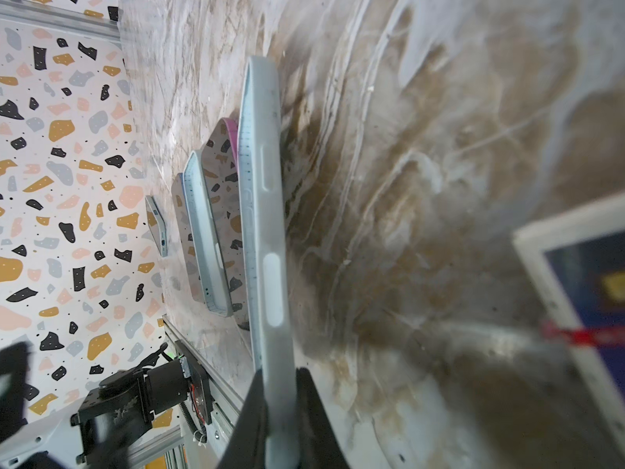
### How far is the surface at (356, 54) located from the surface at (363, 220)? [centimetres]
5.9

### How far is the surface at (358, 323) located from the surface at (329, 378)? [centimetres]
4.2

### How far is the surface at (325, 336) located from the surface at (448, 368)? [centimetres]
6.2

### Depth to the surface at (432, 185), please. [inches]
3.5

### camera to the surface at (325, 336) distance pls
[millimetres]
140

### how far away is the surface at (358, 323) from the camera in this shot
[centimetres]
12.1

